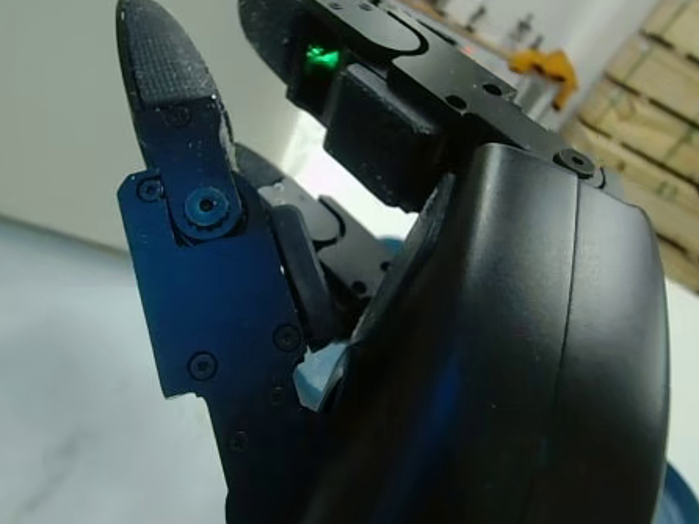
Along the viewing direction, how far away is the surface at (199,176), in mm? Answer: 73 millimeters
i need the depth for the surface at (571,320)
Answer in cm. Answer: 5.9 centimeters
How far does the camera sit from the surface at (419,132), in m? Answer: 0.086 meters
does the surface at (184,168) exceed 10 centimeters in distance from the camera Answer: no
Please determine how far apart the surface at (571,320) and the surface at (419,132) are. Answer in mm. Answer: 44 millimeters
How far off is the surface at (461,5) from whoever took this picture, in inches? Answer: 145.1 inches
